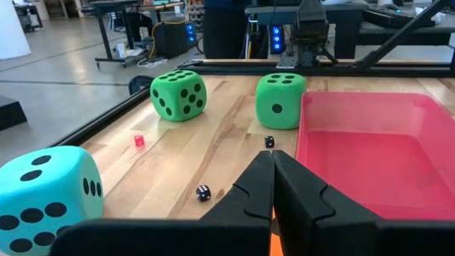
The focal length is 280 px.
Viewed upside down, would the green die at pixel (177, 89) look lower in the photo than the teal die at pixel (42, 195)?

yes

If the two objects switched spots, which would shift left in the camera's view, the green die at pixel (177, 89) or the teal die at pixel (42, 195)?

the green die

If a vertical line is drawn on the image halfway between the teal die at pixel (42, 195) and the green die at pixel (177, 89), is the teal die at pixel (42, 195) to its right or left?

left

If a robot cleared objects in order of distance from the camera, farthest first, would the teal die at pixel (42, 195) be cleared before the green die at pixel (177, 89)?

no

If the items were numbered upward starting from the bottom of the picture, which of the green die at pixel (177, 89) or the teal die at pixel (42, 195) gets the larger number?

the green die

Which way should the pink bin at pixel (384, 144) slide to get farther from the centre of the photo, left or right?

right

